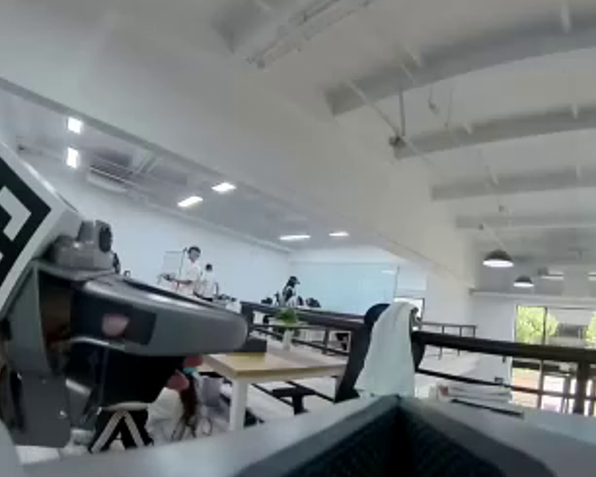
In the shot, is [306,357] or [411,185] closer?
[306,357]

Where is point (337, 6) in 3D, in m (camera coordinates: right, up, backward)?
(0.175, 1.877, -2.101)

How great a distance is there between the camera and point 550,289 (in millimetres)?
4622

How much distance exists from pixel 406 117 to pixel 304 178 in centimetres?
160.5

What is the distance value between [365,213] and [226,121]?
7.288 feet

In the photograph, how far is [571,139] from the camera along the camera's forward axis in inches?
109.23

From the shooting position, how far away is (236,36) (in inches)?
112.94

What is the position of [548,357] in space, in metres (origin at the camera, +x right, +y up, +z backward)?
(1.115, -0.571, -0.957)

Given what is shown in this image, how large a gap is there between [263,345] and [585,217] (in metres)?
6.070

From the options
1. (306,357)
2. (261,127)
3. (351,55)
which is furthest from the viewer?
(261,127)

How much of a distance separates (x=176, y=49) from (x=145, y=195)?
4.368 meters

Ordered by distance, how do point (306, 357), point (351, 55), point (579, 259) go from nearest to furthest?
1. point (306, 357)
2. point (351, 55)
3. point (579, 259)

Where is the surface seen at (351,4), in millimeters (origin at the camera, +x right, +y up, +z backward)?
(277, 1887, -2060)

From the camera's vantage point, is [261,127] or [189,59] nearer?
[189,59]

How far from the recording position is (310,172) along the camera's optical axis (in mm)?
3781

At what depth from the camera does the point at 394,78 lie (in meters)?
2.993

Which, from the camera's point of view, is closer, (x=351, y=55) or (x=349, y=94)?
(x=351, y=55)

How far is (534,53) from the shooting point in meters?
1.848

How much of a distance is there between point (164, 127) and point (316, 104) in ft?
5.979

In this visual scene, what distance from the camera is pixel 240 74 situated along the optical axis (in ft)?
10.756

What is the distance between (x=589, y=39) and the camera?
143.8 cm

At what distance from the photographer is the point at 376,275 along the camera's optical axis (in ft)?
19.736

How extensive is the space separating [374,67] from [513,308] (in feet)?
18.218
